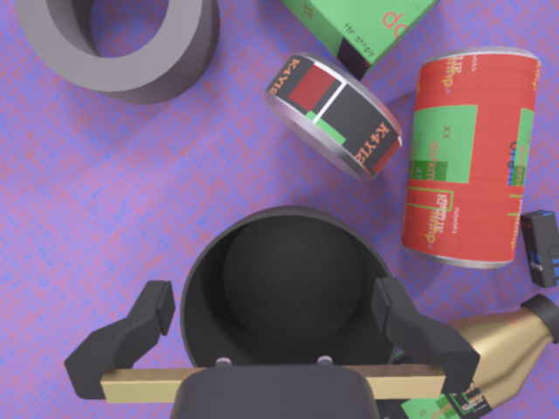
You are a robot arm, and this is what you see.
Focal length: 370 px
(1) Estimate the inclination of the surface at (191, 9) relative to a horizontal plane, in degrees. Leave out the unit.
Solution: 0
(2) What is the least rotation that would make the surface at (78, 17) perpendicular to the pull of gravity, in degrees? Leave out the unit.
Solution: 90
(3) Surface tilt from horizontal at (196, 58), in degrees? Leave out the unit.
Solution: 90
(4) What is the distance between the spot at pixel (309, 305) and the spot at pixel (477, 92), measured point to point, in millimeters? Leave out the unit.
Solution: 178
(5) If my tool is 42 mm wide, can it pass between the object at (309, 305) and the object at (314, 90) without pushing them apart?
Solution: No.
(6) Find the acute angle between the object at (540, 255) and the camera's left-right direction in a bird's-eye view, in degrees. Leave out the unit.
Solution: 75
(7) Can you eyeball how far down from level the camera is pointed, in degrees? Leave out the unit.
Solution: 83
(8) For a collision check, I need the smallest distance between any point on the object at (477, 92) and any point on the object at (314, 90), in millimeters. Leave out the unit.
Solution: 11
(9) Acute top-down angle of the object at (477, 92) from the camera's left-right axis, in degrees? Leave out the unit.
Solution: 86
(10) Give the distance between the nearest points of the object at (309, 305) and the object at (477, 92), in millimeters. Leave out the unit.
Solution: 21
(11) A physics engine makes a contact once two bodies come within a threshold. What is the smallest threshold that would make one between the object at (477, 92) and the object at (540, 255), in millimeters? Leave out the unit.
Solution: 26
